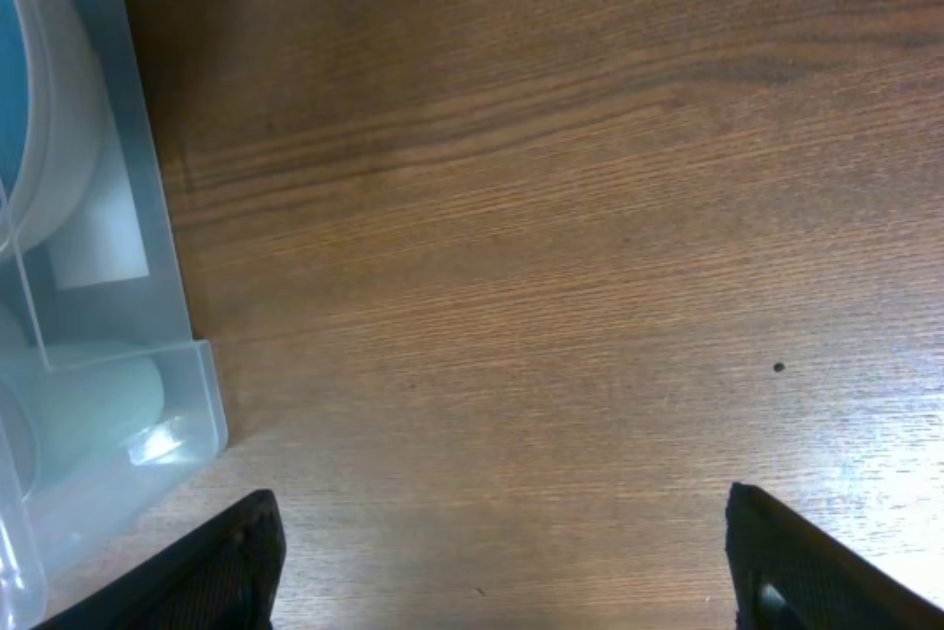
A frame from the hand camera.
In the pointing direction, the distance still to close between the jaws and the container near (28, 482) is 10 cm.
The TCP must translate sideways to align with the container, by 18 cm to the left.
